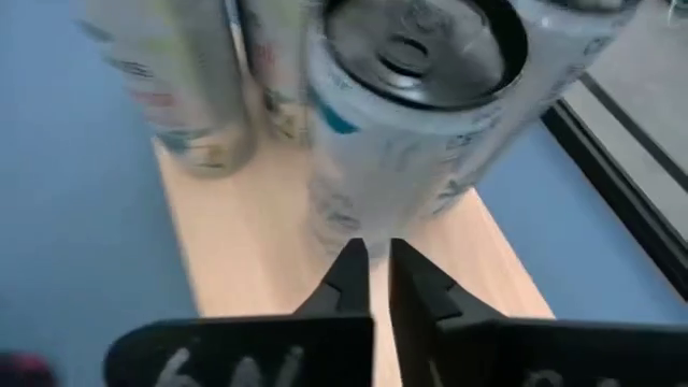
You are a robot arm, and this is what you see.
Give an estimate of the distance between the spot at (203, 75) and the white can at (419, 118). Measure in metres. approx. 0.118 m
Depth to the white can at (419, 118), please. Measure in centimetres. approx. 9.0 cm
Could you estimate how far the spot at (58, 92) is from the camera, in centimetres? approx. 29.8 cm
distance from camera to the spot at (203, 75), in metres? approx. 0.162 m
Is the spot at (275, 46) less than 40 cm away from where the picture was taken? yes
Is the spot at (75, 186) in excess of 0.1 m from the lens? yes
